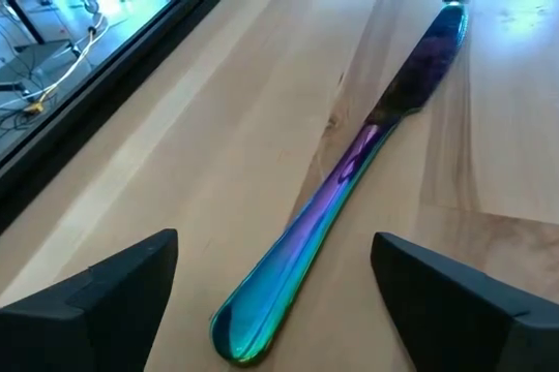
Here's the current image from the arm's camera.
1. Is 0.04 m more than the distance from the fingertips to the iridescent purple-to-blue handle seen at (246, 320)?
yes
